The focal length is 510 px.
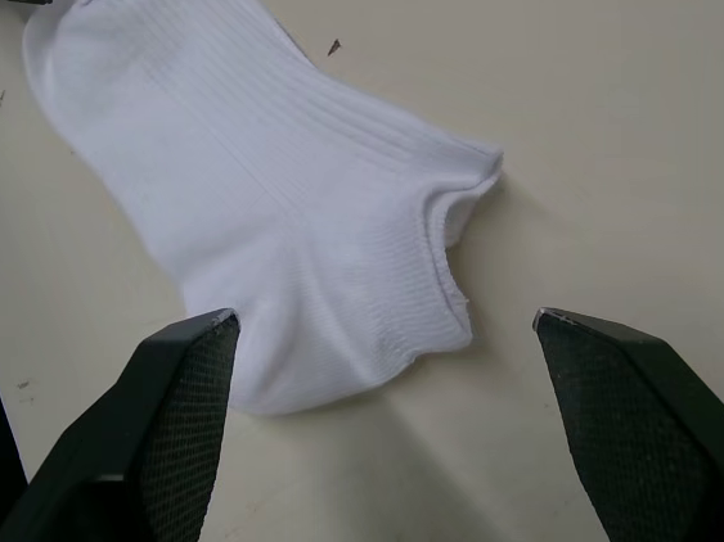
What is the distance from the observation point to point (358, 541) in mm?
127

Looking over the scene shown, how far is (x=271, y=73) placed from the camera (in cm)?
17.9

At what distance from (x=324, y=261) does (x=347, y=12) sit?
0.098 meters

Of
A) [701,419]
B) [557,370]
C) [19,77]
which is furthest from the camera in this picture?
[19,77]

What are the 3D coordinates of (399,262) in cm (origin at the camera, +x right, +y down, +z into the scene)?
(1.0, -0.2, 13.4)

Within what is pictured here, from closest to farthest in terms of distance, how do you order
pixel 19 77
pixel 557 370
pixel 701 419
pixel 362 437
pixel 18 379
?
pixel 701 419
pixel 557 370
pixel 362 437
pixel 18 379
pixel 19 77

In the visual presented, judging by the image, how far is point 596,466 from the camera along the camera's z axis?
0.267 ft

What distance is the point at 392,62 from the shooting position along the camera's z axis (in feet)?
0.564

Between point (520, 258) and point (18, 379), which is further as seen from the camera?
point (18, 379)

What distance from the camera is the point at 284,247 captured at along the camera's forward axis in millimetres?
154

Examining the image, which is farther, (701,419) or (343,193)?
(343,193)

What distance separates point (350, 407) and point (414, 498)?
0.028 metres

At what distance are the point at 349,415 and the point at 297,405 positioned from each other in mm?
15

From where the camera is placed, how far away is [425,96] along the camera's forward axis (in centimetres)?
16.4

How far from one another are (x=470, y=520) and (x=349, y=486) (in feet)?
0.103

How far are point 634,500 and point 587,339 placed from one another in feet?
0.083

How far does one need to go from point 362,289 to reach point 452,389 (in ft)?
0.120

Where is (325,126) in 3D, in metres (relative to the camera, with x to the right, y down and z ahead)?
(-0.012, -0.048, 0.166)

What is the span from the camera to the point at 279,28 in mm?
186

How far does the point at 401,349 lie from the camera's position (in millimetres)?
135

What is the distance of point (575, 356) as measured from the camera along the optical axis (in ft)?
0.293

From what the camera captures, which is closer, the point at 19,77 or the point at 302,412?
the point at 302,412

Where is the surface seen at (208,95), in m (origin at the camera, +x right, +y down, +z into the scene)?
(-0.056, -0.064, 0.183)
